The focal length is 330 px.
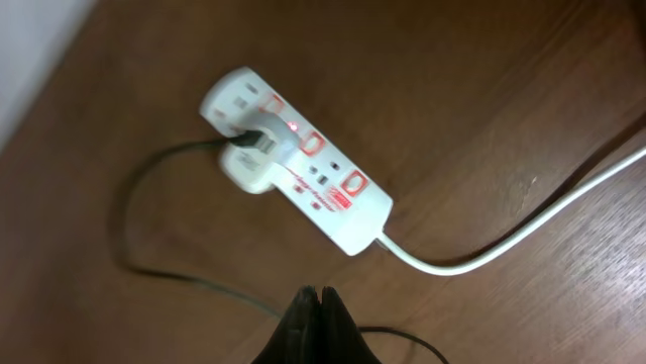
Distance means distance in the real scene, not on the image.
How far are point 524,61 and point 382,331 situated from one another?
0.950 ft

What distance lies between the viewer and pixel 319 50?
328mm

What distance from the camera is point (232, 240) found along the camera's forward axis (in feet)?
1.17

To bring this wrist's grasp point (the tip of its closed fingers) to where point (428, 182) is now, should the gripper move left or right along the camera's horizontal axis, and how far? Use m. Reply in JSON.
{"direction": "right", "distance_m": 0.104}

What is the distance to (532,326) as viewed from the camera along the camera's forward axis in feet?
1.00

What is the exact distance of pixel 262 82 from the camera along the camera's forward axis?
31.8 centimetres

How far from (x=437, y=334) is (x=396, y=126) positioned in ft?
0.68

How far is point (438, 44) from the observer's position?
1.010ft

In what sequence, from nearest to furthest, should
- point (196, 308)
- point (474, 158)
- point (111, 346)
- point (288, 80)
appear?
point (474, 158)
point (288, 80)
point (196, 308)
point (111, 346)

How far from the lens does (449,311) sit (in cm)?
31.7

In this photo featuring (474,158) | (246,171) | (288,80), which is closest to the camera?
(246,171)

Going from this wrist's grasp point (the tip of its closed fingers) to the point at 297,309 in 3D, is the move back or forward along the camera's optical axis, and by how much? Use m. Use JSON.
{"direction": "back", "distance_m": 0.019}

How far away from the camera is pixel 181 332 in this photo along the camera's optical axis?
14.72 inches

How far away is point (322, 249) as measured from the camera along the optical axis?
0.34 metres

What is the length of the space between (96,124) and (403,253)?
37.4 centimetres

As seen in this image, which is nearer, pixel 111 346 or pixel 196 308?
pixel 196 308

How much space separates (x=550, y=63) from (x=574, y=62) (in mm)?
19

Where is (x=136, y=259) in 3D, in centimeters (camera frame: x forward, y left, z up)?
(38.1, 21.4, -9.1)

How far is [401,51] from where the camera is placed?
1.029 feet

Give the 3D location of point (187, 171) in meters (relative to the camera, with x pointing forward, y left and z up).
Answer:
(0.363, 0.147, 0.011)

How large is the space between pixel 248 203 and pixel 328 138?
0.360ft

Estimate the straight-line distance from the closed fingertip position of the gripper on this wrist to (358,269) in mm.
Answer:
245

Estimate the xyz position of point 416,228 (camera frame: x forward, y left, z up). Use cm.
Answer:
(31.8, -9.3, -4.5)

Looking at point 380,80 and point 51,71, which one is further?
point 51,71

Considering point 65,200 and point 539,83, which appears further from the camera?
point 65,200

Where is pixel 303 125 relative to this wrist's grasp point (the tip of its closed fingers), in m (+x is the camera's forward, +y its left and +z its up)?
(0.216, 0.016, 0.087)

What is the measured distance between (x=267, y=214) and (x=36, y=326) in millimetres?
347
